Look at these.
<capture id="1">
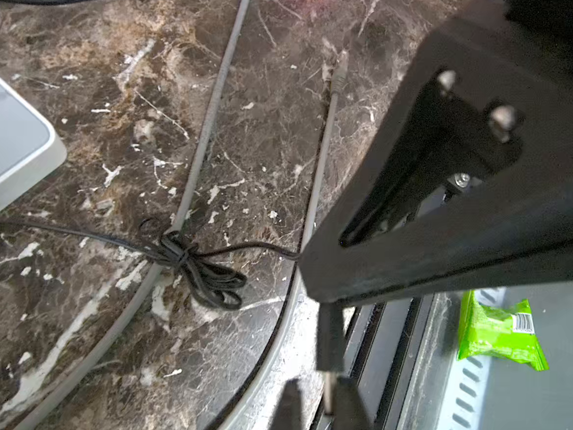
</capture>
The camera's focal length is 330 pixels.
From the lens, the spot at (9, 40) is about 22.2 centimetres away.
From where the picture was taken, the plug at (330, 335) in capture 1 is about 8.9 centimetres away.
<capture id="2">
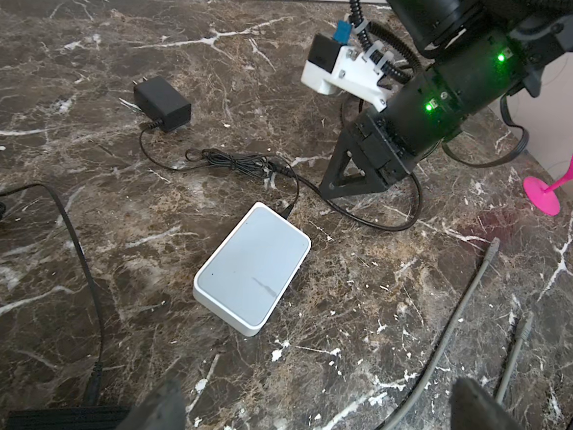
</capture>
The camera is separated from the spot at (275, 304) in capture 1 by 22.7 centimetres.
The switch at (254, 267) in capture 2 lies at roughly 30.1 centimetres from the camera.
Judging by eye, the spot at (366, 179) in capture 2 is 31.2 centimetres from the camera.
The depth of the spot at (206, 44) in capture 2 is 47.0 centimetres.
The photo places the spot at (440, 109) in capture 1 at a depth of 8.9 centimetres.
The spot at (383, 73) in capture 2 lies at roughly 28.5 centimetres from the camera.
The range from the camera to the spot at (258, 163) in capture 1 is 24.9 centimetres.
